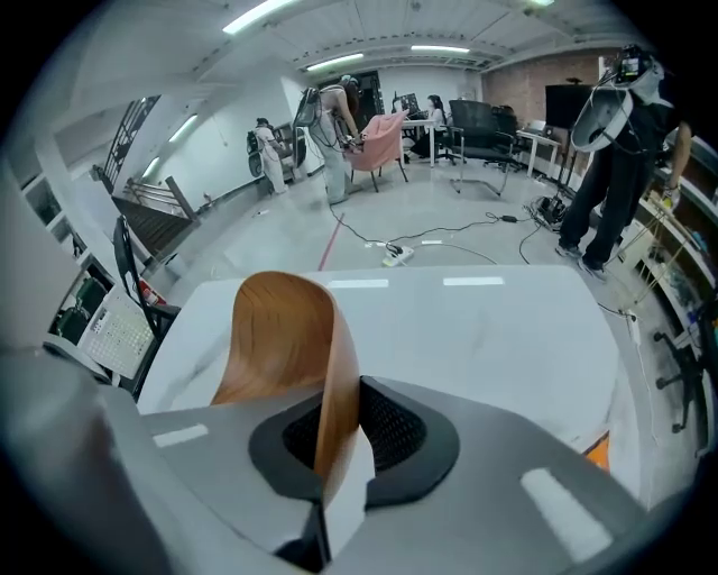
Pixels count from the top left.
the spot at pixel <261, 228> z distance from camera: 179 centimetres
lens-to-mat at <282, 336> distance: 18 centimetres
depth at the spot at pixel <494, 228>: 100 centimetres
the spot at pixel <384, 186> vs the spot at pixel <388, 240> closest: the spot at pixel <388, 240>
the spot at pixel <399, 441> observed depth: 7 centimetres
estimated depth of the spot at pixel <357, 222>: 135 centimetres
